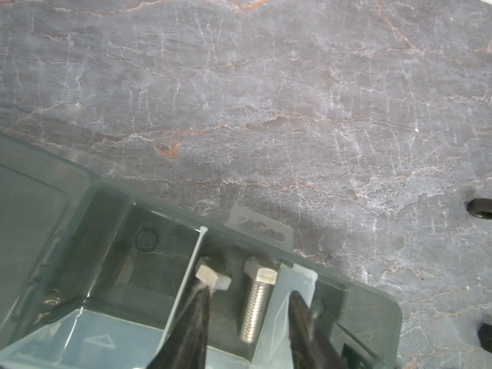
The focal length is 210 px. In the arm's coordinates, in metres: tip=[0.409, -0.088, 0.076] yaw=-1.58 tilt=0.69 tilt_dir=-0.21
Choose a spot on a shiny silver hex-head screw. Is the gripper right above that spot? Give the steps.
Shiny silver hex-head screw: pixel (213, 277)
Where the gripper would land: (232, 272)
Error right in the picture ≈ -0.014 m
Error up in the picture ≈ 0.001 m
Picture right, in the arm's axes = (cos(yaw), sin(yaw)) = (cos(-1.58), sin(-1.58)) = (-0.009, -1.000)
Picture up, in the arm's axes = (-sin(yaw), cos(yaw)) = (1.000, -0.009)
Move = error right * picture right + error up * picture up = -0.014 * (-0.009, -1.000) + 0.001 * (1.000, -0.009) = (0.001, 0.014) m
Target = tip + move = (0.409, -0.088) + (0.001, 0.014) = (0.410, -0.074) m
Distance to move = sqrt(0.001^2 + 0.014^2) = 0.014 m
Lined up (within 0.02 m)? 0.014 < 0.02, so yes
